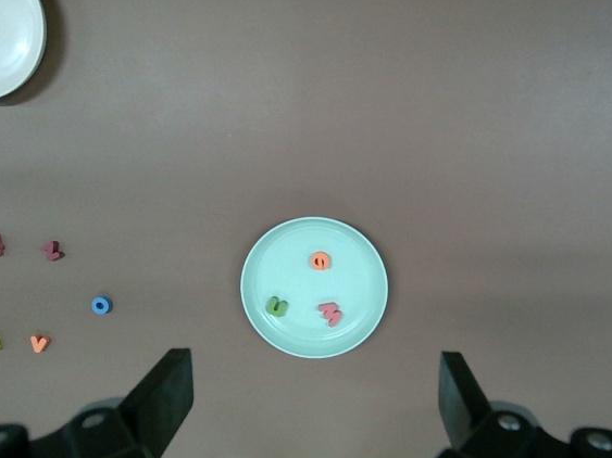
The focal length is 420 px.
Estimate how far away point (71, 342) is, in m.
0.617
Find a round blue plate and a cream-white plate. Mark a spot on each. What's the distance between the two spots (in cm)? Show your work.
Round blue plate: at (277, 270), depth ≈ 58.3 cm
Cream-white plate: at (20, 8), depth ≈ 54.7 cm
Offset across the image ≈ 48.2 cm
Depth offset = 58.3 - 54.7 = 3.6 cm
Distance = sqrt(offset across the image^2 + depth offset^2) = sqrt(48.2^2 + 3.6^2) = 48.3 cm
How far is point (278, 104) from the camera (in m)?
0.558
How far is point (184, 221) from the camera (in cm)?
58.6
